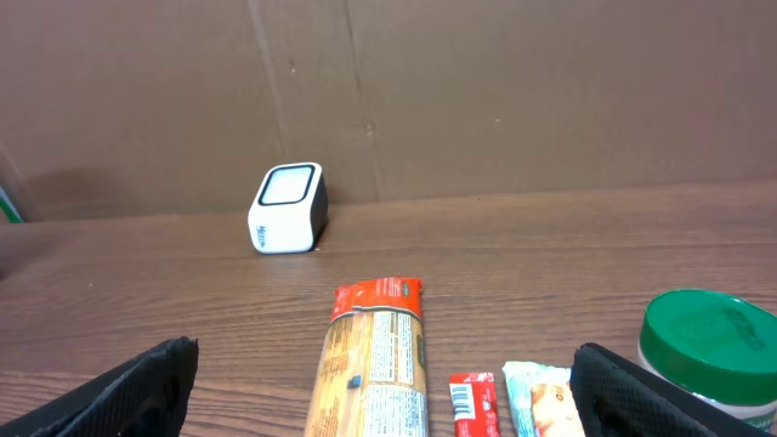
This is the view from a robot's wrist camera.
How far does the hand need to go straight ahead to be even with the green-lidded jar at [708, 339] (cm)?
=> Around 9.3 cm to go.
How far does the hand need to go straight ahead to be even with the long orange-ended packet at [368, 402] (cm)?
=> Around 11.6 cm to go.
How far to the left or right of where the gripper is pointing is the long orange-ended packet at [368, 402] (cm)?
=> Around 1.2 cm to the left.
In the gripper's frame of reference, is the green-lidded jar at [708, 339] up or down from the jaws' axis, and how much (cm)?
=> Move the gripper 7.6 cm down.
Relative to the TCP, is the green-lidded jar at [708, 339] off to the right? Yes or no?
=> Yes.
